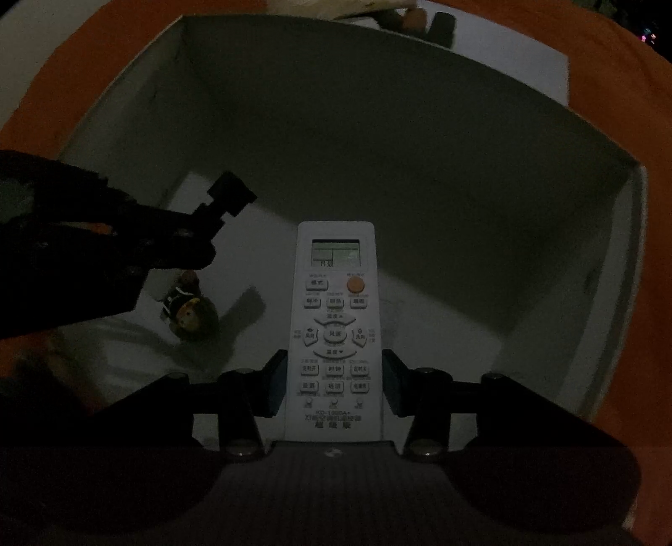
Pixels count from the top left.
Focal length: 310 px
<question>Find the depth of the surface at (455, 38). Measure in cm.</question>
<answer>I'd estimate 25.2 cm.</answer>
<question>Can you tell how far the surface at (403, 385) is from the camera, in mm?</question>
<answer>The depth is 97 mm.</answer>
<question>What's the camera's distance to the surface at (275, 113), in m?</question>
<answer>Around 0.266 m.</answer>
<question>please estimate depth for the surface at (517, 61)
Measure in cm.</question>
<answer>About 23.8 cm from the camera.</answer>
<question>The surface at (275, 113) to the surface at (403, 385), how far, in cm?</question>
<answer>About 27.1 cm.</answer>
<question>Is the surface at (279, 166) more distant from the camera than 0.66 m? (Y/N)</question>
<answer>N</answer>
